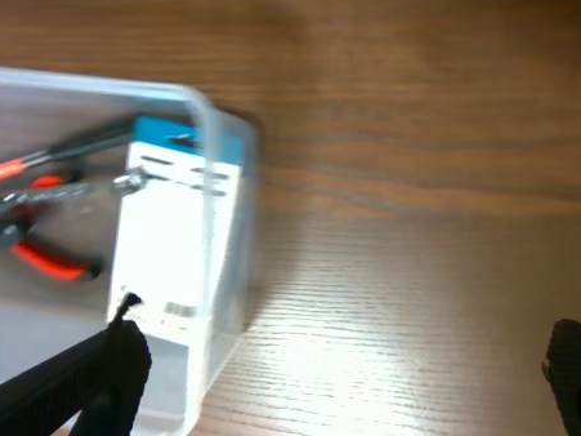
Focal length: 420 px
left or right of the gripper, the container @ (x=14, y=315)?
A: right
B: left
B
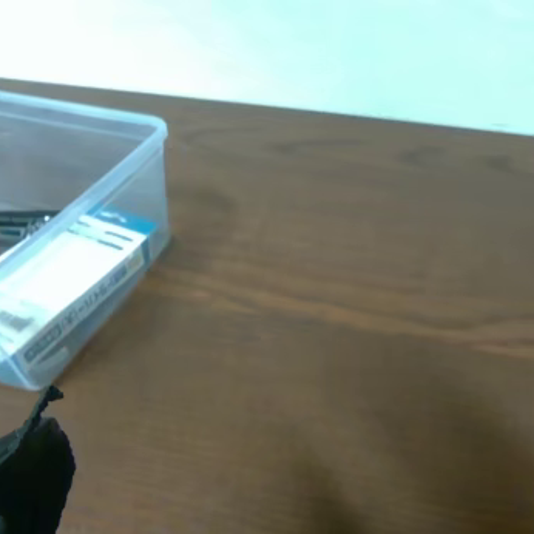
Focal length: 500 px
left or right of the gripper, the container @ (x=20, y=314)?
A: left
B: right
A
